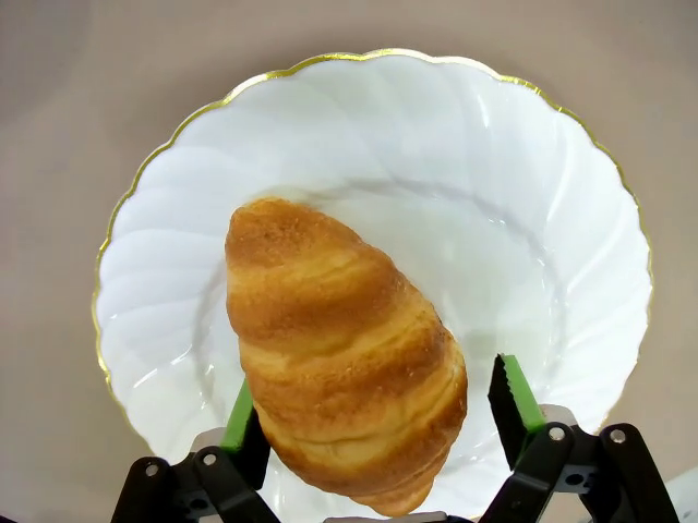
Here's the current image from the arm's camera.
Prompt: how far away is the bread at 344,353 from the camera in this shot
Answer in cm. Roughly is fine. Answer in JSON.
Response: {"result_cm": 10}

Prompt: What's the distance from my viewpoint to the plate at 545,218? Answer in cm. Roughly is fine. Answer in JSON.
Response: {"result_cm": 12}

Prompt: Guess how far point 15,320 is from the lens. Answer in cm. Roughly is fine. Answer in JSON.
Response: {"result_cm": 14}

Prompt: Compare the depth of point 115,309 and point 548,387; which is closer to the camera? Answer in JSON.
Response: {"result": "point 115,309"}

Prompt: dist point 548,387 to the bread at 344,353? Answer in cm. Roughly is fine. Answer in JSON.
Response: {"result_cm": 11}

